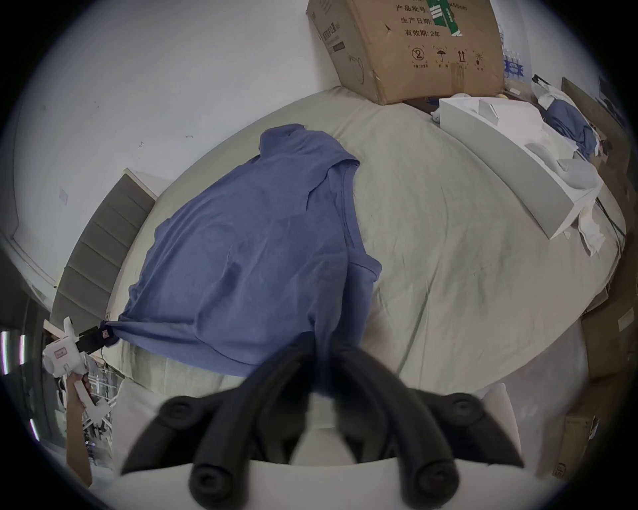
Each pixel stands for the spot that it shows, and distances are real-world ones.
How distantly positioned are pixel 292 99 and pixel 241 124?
32.8 centimetres

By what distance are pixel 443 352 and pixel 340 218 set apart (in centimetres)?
17.8

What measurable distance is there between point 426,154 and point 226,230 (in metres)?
0.354

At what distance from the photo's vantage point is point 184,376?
0.188 metres

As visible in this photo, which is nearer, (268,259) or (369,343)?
(369,343)

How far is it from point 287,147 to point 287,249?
0.935 ft

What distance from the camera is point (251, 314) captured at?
7.45 inches

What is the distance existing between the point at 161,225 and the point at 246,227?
0.469 m

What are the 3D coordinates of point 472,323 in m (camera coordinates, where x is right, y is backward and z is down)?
(0.130, -0.118, 0.058)

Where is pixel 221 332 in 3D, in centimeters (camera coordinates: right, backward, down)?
(-11.4, -19.2, 9.0)

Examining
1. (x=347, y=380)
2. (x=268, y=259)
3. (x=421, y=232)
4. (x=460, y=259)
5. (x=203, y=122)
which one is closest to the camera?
(x=347, y=380)

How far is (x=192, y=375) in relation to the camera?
7.30 inches

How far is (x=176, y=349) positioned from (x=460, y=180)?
44.7cm

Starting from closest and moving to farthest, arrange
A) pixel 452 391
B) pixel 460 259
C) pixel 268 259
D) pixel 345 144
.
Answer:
pixel 452 391 < pixel 460 259 < pixel 268 259 < pixel 345 144

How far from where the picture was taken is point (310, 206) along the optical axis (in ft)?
0.831

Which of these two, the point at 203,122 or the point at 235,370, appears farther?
the point at 203,122

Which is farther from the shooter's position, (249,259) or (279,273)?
(249,259)

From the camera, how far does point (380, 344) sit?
0.142m

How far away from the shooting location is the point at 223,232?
30.8cm

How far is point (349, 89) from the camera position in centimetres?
61.4

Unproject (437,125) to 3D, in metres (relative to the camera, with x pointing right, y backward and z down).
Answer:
(0.236, -0.268, -0.258)

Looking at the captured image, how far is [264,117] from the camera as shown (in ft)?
2.664

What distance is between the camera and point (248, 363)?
161 mm
